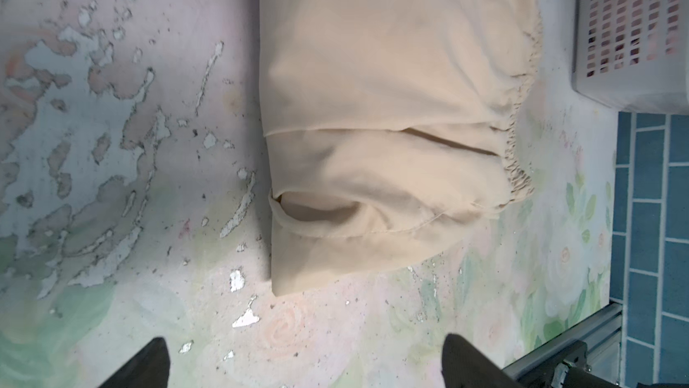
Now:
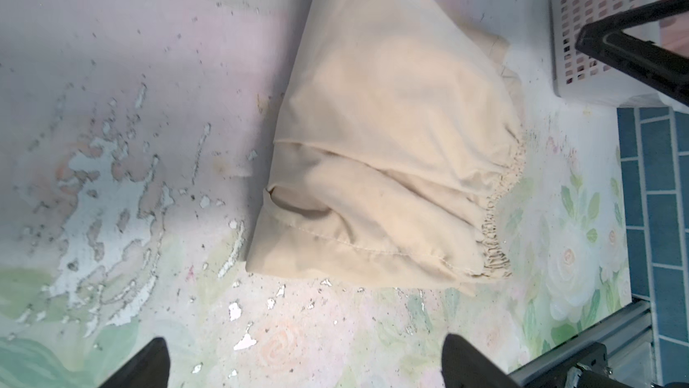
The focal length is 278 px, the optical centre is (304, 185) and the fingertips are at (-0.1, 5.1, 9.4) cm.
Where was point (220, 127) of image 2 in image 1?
[235, 49]
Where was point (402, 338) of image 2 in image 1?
[412, 325]
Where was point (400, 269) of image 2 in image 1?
[438, 233]
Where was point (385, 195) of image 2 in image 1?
[413, 159]
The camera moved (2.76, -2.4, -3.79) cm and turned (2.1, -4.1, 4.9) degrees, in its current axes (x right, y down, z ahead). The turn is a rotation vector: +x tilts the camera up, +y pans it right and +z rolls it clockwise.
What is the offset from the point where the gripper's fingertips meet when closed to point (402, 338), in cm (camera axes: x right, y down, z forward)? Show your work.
Same point in image 1: (412, 325)
Lens distortion: small
Without the rotation = (412, 325) rotated by (-2.1, 4.1, -4.9) degrees = (451, 332)
Disparity in x = 451 - 402 = 49 px
Pixels from centre = 451 - 304 = 147 px
Depth = (focal length · move right - pixels from centre · move ahead) / disparity = (278 · 2.76 - 147 · (-3.79)) / 49 = (767.28 - (-557.13)) / 49 = 1324.41 / 49 = 27.0 cm
Right of the camera ≈ 9.5 cm
Down from the camera ≈ 13.8 cm
Offset = (right, down, depth) - fingertips = (9.5, 13.8, 27.0) - (-0.1, 5.1, 9.4) = (9.6, 8.7, 17.6) cm
Between the fingers? no
